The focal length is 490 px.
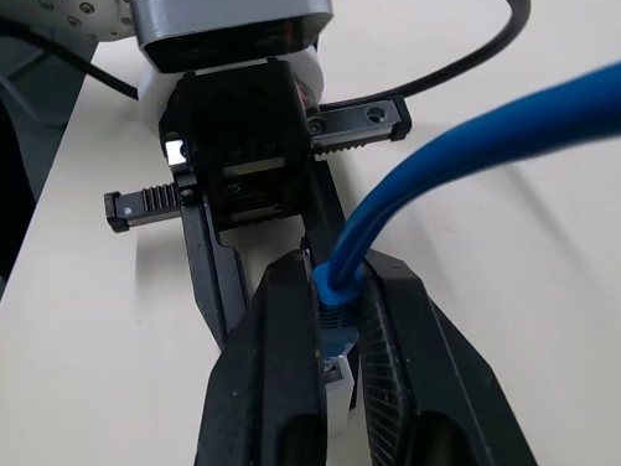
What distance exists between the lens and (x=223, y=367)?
0.067m

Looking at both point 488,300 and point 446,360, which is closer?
point 446,360

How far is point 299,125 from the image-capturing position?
0.456 ft

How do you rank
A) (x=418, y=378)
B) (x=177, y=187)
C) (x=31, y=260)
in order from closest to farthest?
(x=418, y=378) < (x=177, y=187) < (x=31, y=260)

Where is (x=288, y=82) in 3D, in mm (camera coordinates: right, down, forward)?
(-6, -44, 140)

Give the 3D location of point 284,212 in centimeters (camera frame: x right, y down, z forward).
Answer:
(-0.9, -0.7, 16.6)

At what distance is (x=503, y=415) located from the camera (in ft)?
0.204

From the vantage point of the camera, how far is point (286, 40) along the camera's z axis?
108 mm

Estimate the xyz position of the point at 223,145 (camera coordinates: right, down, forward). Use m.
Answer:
(-0.024, -0.024, 0.135)

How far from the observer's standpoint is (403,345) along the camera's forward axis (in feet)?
0.221

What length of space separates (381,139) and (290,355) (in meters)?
0.103

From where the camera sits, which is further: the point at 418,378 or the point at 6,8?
the point at 6,8

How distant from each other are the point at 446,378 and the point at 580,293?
14.9cm

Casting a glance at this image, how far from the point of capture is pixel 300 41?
0.112 m

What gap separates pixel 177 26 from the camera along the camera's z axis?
8.9cm

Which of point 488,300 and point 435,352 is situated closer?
point 435,352

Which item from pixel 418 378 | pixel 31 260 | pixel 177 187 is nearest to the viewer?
pixel 418 378

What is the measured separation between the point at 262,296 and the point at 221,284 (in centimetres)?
5.6

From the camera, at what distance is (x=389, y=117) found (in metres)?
0.151

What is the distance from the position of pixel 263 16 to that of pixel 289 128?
4.8 centimetres

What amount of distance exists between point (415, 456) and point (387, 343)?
14 mm

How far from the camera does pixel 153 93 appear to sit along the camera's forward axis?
0.481 ft
